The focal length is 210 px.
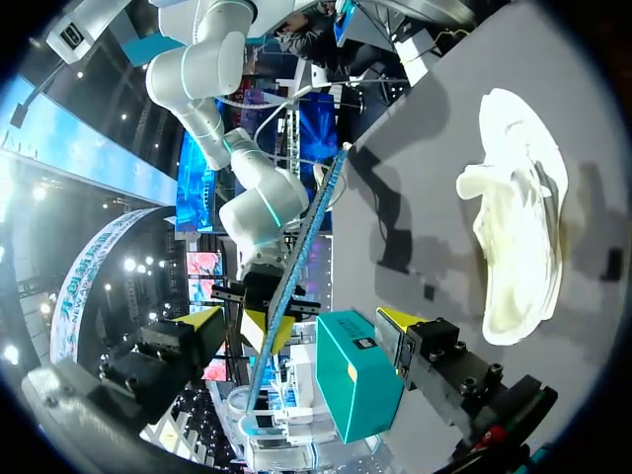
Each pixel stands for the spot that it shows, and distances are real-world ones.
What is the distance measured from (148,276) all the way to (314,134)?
555.1 centimetres

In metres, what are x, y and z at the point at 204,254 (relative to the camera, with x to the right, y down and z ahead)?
(-3.265, 0.556, 5.967)

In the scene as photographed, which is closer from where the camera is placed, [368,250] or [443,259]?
[443,259]

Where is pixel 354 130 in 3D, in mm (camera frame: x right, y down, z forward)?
(557, -1315, 2328)

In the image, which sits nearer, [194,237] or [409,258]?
[409,258]

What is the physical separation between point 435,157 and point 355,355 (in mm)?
452

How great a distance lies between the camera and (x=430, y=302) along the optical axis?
349mm

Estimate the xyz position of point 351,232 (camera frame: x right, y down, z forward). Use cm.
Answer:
(15.5, -1.5, 76.5)

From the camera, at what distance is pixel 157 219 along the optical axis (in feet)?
16.087

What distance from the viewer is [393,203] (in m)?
0.485

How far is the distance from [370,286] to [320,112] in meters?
2.493

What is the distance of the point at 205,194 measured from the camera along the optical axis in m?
2.196

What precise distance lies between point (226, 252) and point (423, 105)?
6525 mm

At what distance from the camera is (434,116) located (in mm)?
301

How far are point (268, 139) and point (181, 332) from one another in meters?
2.797

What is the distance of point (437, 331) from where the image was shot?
0.060 meters

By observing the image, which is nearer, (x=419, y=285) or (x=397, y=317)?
(x=397, y=317)

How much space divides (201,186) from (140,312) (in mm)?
4551

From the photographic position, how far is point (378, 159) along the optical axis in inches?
21.31

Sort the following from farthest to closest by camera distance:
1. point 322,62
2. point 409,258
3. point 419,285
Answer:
point 322,62 → point 409,258 → point 419,285

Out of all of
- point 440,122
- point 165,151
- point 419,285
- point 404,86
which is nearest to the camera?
point 440,122

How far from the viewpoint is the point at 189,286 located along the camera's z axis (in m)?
5.760

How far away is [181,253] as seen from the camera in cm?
575.9
